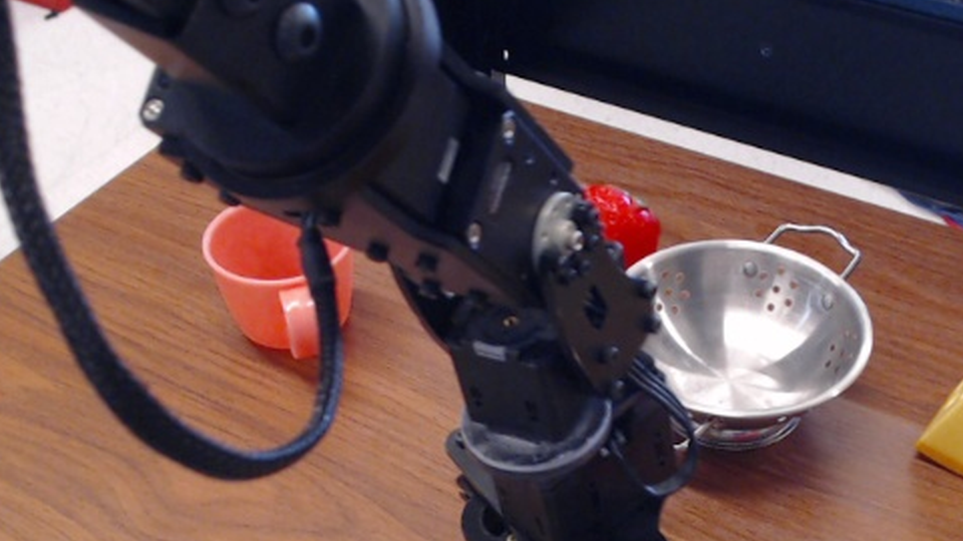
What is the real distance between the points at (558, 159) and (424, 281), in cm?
3.9
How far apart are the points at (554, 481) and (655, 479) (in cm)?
4.3
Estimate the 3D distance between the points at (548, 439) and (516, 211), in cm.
7.5
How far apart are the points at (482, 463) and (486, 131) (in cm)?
9.9
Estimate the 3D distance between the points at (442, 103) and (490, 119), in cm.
4.5
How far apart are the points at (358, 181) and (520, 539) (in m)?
0.170
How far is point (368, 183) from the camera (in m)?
0.196
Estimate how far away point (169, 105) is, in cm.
22.0
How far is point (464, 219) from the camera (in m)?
0.238
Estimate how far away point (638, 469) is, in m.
0.340
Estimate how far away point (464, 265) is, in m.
0.234
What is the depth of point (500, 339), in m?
0.290
